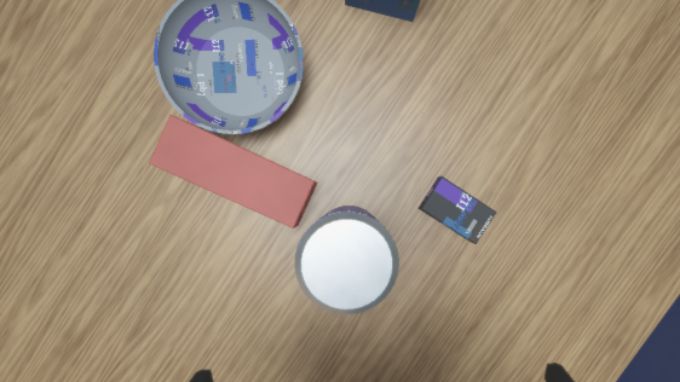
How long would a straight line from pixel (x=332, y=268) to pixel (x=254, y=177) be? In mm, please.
128
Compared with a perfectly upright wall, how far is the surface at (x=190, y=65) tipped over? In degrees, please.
45
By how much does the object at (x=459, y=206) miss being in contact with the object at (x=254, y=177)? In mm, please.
83
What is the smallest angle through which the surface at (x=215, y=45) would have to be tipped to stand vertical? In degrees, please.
90
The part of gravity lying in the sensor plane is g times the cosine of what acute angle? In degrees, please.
88
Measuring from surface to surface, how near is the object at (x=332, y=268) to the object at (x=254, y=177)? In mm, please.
14
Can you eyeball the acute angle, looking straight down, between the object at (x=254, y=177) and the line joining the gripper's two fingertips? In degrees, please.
26
